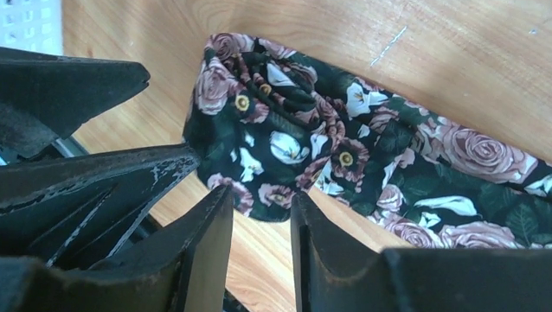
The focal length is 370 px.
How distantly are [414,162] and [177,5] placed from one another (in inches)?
6.05

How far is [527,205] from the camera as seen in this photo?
0.15 metres

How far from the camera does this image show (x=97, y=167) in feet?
0.43

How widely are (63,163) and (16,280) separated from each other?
0.352 ft

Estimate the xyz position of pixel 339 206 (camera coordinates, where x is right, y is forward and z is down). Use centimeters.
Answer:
(3.5, 20.5, 2.7)

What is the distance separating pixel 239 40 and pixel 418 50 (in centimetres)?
8.1

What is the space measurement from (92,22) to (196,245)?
0.737 ft

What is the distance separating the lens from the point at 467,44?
0.15 meters

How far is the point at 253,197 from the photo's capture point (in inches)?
6.36

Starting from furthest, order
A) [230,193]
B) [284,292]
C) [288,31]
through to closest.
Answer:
[284,292] → [288,31] → [230,193]

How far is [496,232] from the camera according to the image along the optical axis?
0.517ft

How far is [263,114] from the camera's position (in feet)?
0.48

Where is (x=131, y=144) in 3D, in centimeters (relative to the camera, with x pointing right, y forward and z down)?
(-10.9, 27.8, -0.9)

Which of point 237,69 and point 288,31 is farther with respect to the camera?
point 288,31

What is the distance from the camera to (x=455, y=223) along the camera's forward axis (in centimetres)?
16.4

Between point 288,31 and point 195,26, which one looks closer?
point 288,31

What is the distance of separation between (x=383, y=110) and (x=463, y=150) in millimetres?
37

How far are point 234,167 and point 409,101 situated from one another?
3.22 inches

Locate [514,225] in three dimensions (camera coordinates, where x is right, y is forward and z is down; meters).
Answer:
(0.099, 0.154, 0.029)

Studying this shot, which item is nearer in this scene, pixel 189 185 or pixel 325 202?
pixel 325 202

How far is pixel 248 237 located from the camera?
0.824ft

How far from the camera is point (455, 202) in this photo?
0.523 feet

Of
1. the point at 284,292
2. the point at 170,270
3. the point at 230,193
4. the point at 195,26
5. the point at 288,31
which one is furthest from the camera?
the point at 284,292
